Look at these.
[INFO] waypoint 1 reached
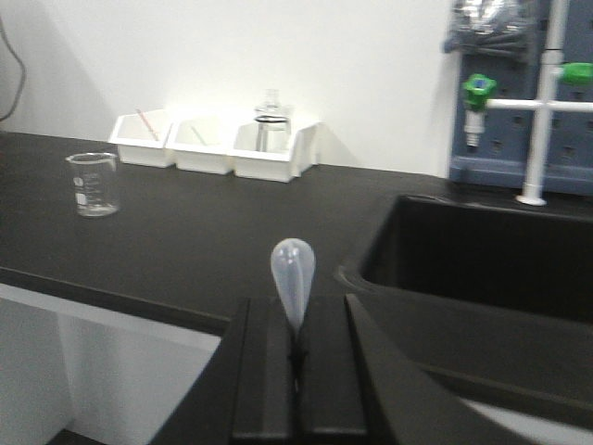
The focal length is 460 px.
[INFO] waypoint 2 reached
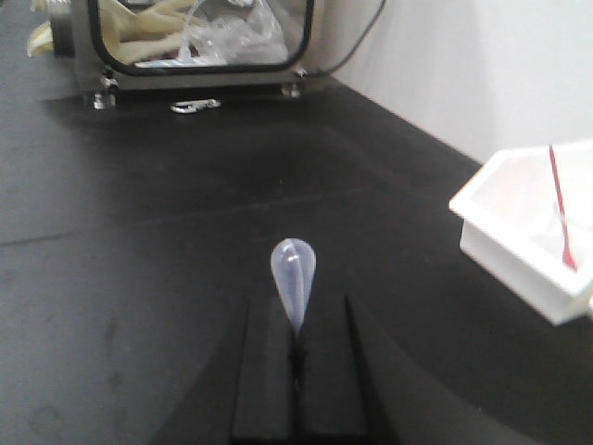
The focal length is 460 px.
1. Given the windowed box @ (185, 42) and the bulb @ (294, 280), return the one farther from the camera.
the windowed box
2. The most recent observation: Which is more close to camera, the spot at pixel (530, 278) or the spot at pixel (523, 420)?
the spot at pixel (523, 420)
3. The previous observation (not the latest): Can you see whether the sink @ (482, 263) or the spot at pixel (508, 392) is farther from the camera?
the sink @ (482, 263)
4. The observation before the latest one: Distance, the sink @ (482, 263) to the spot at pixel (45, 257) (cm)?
76.0 cm
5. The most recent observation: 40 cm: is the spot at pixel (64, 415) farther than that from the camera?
no
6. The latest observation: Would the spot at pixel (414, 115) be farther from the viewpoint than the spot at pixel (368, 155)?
yes
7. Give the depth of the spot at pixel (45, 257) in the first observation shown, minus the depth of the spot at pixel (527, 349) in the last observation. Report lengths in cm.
23.5 cm
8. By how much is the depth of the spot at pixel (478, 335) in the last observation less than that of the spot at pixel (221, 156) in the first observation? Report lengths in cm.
63.8 cm
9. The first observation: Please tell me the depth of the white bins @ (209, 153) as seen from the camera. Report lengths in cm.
105.7 cm
